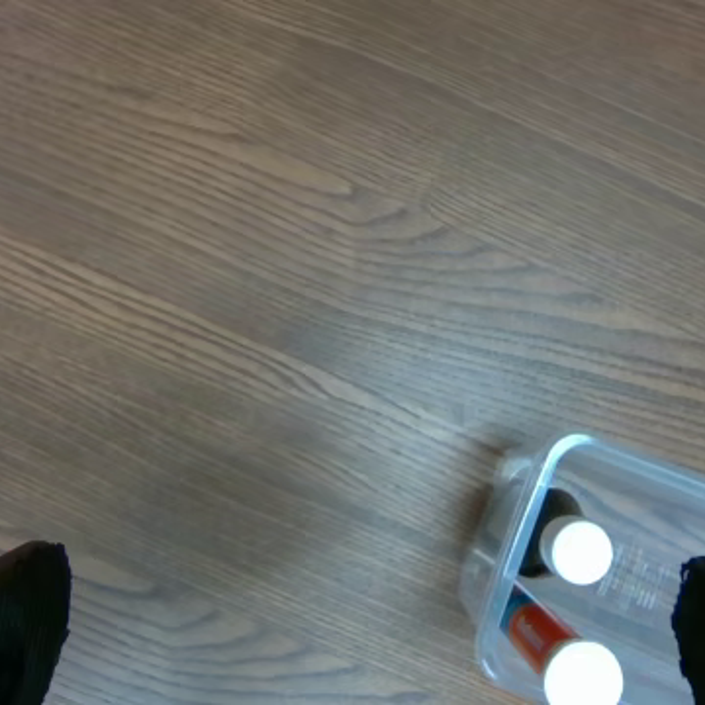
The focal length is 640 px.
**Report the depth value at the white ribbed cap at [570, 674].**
Approximately 271 mm.

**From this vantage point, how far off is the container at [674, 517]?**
I'd estimate 424 mm.

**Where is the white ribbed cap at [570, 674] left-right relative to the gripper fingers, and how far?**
Looks like 86 mm right.

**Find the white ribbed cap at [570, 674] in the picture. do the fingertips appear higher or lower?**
The fingertips are higher in the picture.

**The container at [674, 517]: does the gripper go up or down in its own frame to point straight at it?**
Move down.

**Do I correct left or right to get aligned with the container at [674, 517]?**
Hmm, right.

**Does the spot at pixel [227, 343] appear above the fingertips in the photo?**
Yes.

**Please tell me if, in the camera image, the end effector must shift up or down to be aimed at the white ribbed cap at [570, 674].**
Nudge it down.

